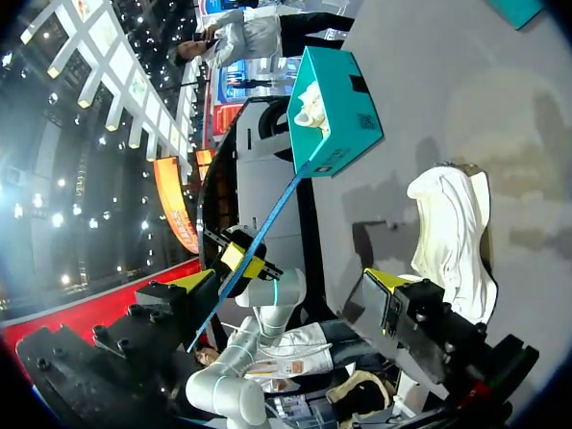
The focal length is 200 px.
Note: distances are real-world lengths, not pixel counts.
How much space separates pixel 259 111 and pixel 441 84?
2986 millimetres

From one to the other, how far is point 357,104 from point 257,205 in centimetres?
233.6

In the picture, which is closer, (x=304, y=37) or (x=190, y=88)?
(x=304, y=37)

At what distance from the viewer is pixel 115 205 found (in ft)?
13.64

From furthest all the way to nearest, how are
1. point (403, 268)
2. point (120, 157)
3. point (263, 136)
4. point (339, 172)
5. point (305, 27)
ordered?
point (120, 157)
point (263, 136)
point (305, 27)
point (339, 172)
point (403, 268)

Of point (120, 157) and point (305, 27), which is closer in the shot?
point (305, 27)

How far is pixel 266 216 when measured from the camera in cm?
267.9

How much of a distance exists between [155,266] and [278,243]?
5.09 meters

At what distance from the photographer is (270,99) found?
287.2cm

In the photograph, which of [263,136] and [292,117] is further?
[263,136]

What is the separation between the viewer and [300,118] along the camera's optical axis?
0.67 m

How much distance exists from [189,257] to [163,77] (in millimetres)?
6437

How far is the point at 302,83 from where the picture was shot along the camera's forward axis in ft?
1.89

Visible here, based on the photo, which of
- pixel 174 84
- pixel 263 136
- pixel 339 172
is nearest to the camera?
pixel 339 172

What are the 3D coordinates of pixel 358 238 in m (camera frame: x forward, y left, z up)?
(0.618, -0.228, -0.077)

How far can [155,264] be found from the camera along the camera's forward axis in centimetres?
542.5

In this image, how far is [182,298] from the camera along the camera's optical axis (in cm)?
6.9

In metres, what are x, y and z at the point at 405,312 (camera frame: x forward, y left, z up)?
(0.064, -0.046, -0.039)

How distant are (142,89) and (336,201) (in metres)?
7.19

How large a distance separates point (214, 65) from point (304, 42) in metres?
0.69

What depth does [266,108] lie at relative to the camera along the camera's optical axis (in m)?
2.81

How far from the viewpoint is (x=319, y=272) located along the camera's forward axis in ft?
8.91

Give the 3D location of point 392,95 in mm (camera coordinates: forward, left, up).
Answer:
(343, -232, 254)
